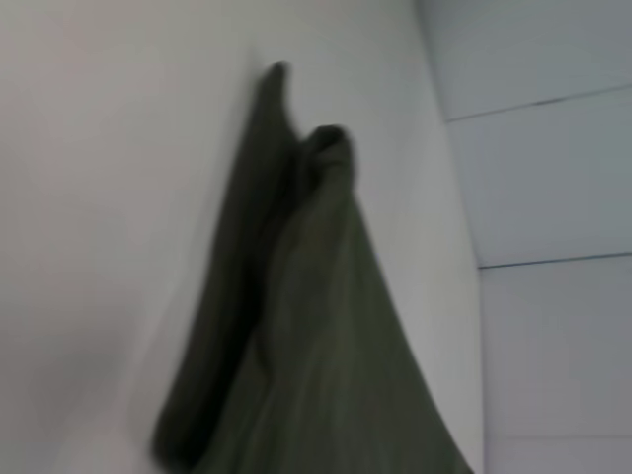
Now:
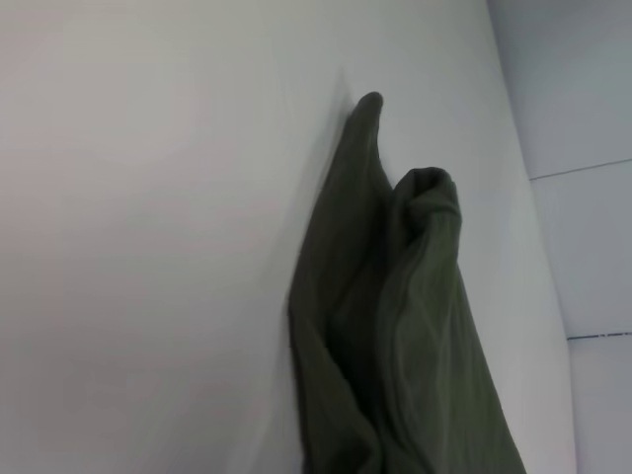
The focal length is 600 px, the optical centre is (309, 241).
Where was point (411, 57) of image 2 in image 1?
[322, 19]
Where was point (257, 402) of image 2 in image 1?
[190, 309]
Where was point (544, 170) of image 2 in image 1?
[457, 114]
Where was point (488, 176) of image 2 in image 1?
[400, 122]
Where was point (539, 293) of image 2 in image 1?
[450, 228]
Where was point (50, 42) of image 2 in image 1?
[26, 49]
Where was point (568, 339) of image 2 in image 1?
[479, 268]
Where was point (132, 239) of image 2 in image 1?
[92, 190]
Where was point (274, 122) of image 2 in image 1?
[196, 92]
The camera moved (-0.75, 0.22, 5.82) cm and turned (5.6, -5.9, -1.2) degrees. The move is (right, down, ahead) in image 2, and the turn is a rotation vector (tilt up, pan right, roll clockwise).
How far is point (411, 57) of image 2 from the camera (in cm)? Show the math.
Same point in image 1: (322, 19)
Lens distortion: small
Corrected for the turn = (322, 19) rotated by (-5.6, 5.9, 1.2) degrees = (387, 83)
Shift in y = 83 − 57 = 26 px
Pixels from centre = 83 − 241 = -158 px
Depth = (focal length × move down − pixels from centre × move ahead) / shift = (600 × 0.22 − (-158) × 5.82) / 26 = (132 − (-919.56)) / 26 = 1051.56 / 26 = 40.4 cm
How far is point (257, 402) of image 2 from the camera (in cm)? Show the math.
Same point in image 1: (190, 309)
Lens distortion: small
Corrected for the turn = (190, 309) rotated by (-5.6, 5.9, 1.2) degrees = (250, 366)
Shift in y = 366 − 402 = -36 px
Pixels from centre = 366 − 241 = 125 px
Depth = (focal length × move down − pixels from centre × move ahead) / shift = (600 × 0.22 − 125 × 5.82) / (-36) = (132 − 727.5) / (-36) = -595.5 / (-36) = 16.5 cm
